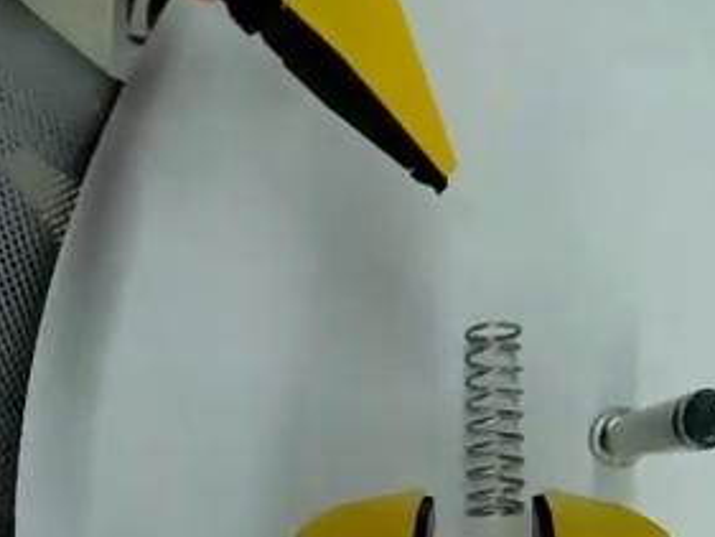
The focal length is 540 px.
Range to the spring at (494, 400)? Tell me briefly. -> It's 0.141m away.
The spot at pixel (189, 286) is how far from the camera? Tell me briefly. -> Maybe 0.170m.
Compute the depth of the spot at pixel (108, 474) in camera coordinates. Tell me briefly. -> Around 0.152m.
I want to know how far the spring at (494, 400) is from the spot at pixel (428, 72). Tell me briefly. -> 0.118m or so.
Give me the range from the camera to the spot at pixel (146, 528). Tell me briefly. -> It's 0.144m away.
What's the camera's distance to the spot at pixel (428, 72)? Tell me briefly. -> The camera is 0.186m from the spot at pixel (428, 72).
